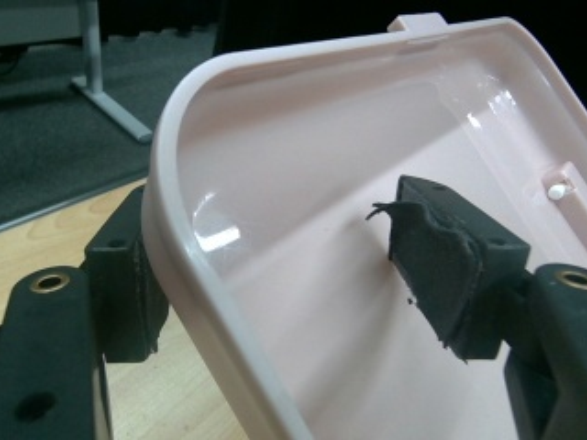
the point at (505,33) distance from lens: 8.7 in
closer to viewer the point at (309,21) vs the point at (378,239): The point at (378,239)
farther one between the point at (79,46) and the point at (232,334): The point at (79,46)
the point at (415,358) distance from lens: 5.0 in
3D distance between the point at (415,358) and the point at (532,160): 6.0 in
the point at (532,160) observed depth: 8.9 in
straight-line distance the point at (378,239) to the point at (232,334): 3.3 in
